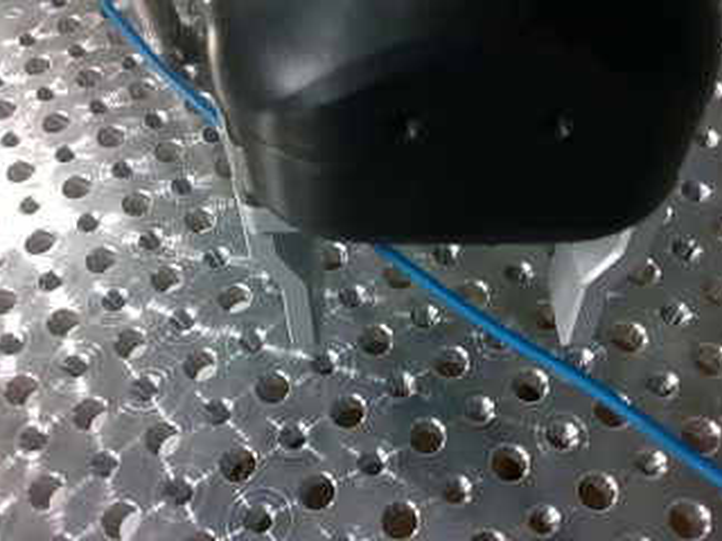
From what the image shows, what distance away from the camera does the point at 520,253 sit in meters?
0.183

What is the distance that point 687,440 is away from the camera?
0.159 m

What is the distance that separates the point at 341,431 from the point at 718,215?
0.386ft

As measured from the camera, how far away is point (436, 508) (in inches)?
6.01

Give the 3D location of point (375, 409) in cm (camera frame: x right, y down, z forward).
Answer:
(0.4, 3.4, 16.6)

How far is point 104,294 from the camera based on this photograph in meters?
0.188

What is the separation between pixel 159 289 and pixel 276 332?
3.7cm

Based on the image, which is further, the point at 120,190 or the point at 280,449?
the point at 120,190

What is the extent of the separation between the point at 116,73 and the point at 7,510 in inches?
5.44

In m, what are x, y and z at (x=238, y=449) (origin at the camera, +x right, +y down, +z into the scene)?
(-0.029, 0.043, 0.164)

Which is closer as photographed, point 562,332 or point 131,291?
point 562,332

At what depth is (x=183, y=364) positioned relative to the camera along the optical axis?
17.6cm

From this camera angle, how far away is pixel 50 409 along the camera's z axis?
17.3 centimetres

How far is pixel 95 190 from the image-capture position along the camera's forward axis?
206mm

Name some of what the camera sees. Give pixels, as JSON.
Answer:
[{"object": "blue cable", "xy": [538, 352]}]

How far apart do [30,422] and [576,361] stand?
0.135m

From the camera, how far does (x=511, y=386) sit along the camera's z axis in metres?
0.166

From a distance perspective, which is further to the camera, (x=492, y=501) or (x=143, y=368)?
(x=143, y=368)
